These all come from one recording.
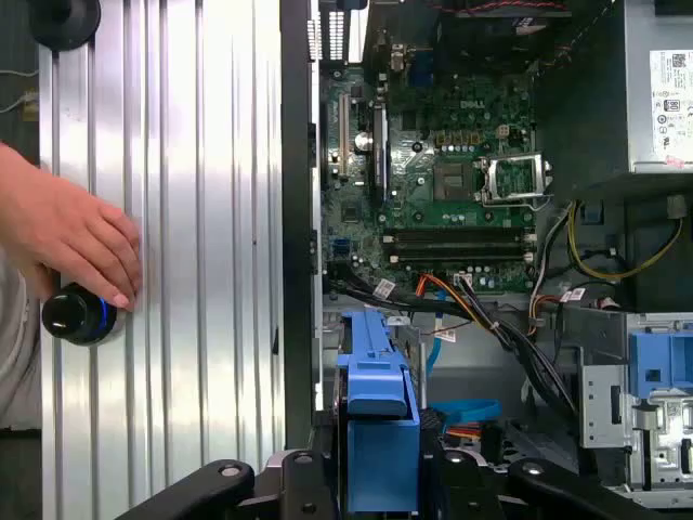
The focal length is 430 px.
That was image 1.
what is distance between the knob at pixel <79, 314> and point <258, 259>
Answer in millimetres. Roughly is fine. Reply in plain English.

They're about 182 mm apart.

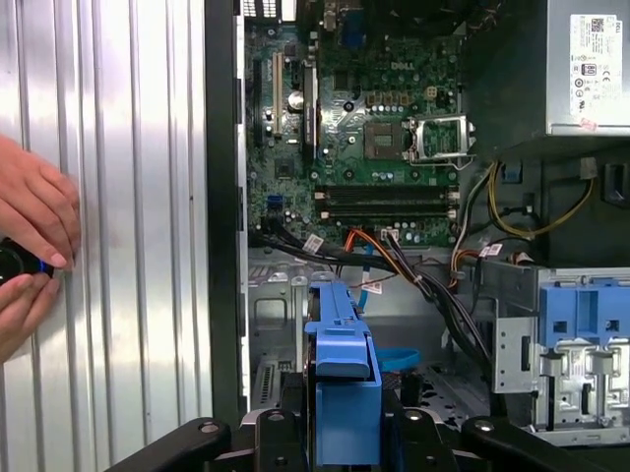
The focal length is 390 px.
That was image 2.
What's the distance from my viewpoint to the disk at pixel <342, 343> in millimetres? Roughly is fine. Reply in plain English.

The disk at pixel <342, 343> sits about 130 mm away.

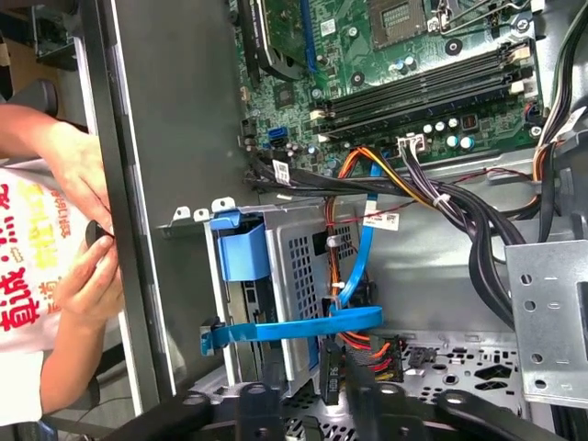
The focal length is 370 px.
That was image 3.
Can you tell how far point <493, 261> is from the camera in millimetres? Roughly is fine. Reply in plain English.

Its depth is about 184 mm.

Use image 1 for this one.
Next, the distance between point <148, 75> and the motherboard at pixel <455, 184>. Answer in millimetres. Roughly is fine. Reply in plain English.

roughly 358 mm

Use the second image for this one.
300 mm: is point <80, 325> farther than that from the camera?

Yes

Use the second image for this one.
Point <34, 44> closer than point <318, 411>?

No

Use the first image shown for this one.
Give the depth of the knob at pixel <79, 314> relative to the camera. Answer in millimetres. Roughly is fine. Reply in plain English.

The camera is 416 mm from the knob at pixel <79, 314>.

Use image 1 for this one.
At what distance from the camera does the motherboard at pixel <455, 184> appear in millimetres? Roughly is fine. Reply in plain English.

Maybe 457 mm.

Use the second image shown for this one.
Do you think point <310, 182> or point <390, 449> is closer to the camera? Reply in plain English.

I'd say point <390, 449>.

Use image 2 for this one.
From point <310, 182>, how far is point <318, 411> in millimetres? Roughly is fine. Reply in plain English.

Around 329 mm, point to point.

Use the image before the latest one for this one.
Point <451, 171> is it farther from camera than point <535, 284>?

Yes

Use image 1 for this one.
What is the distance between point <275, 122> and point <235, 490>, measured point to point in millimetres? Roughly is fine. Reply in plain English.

The distance is about 433 mm.

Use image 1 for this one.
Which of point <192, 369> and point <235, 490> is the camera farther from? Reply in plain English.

Point <192, 369> lies farther out.

